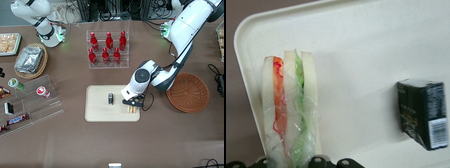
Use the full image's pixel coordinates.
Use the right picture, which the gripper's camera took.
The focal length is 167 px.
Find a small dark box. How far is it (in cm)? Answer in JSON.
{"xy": [422, 112], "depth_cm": 17.9}
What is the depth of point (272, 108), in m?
0.12
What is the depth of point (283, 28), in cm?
20.5
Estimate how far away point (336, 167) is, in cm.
11.6
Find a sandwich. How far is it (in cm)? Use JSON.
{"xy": [290, 116], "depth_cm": 11.7}
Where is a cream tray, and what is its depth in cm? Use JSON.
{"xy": [359, 40], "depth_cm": 21.3}
